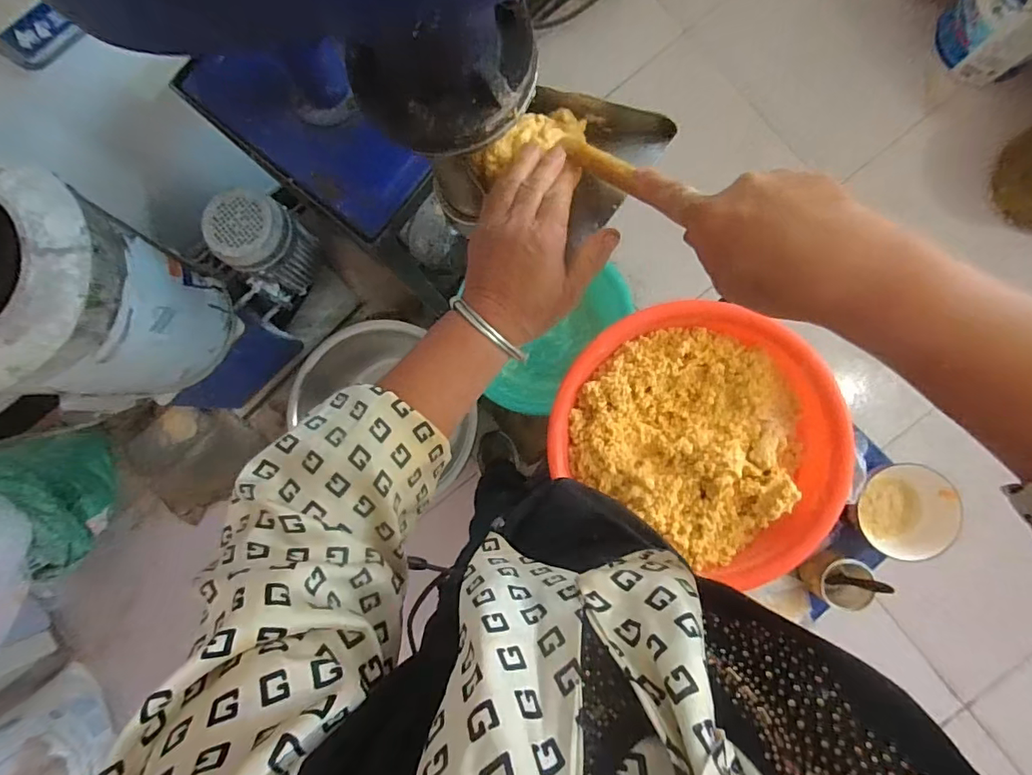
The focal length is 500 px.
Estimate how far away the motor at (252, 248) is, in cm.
115.0
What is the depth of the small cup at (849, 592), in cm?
80.6
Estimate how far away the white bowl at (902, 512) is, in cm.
80.8
